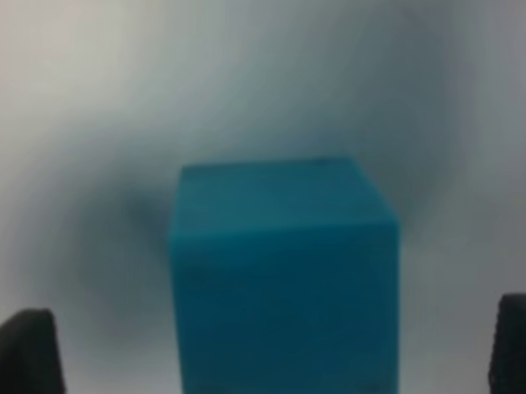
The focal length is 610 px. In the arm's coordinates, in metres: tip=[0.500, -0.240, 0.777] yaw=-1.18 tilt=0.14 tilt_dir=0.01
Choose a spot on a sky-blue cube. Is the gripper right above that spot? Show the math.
Sky-blue cube: at (284, 288)
Where the gripper would land: (268, 337)
Error right in the image ≈ 0.002 m
Error up in the image ≈ 0.014 m
Image right, in the arm's axes = (cos(yaw), sin(yaw)) = (cos(-1.18), sin(-1.18)) = (0.381, -0.925)
Image up, in the arm's axes = (-sin(yaw), cos(yaw)) = (0.925, 0.381)
Move = error right * image right + error up * image up = 0.002 * (0.381, -0.925) + 0.014 * (0.925, 0.381) = (0.014, 0.003) m
Goal = tip + move = (0.500, -0.240) + (0.014, 0.003) = (0.514, -0.237) m
Distance to move = sqrt(0.014^2 + 0.003^2) = 0.014 m
Lined up (within 0.02 m)? 0.014 < 0.02, so yes
